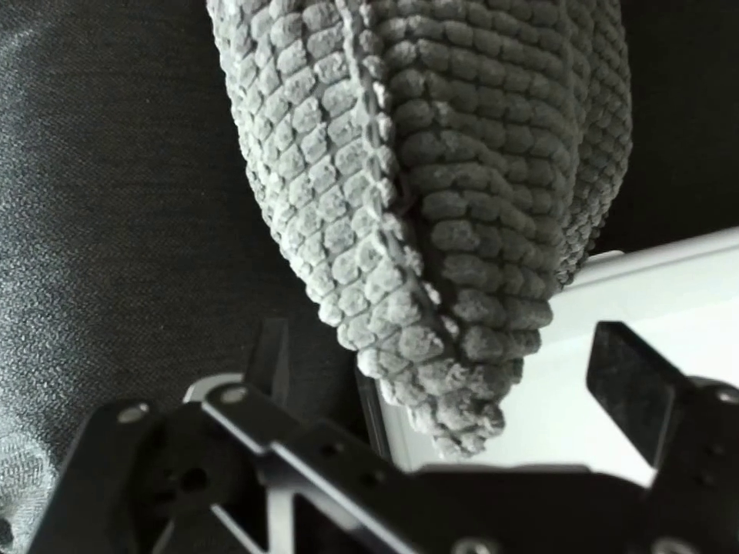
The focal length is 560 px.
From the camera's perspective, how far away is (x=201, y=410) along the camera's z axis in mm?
112

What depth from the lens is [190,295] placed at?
31.6cm

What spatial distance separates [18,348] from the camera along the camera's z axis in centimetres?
27.4

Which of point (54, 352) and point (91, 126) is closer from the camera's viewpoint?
point (54, 352)

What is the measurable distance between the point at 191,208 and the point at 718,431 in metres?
0.292

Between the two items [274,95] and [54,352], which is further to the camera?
[54,352]

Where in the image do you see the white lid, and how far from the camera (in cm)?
(718, 331), 46.7 cm

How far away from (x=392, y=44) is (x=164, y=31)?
235 mm

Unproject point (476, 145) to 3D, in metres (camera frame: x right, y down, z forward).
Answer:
(0.033, -0.041, 0.180)

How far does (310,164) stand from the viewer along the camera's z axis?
0.603 ft

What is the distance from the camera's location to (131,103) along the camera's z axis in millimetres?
328

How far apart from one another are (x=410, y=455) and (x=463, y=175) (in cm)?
38.1

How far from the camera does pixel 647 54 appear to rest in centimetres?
61.7

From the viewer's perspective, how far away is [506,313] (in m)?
0.173

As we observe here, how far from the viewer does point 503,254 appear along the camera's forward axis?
0.174 metres

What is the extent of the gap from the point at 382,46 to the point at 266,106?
1.75 inches

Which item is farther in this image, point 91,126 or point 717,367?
point 717,367

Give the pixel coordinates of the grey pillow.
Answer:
(441, 339)

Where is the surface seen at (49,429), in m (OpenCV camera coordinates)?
(-0.155, 0.074, 0.264)
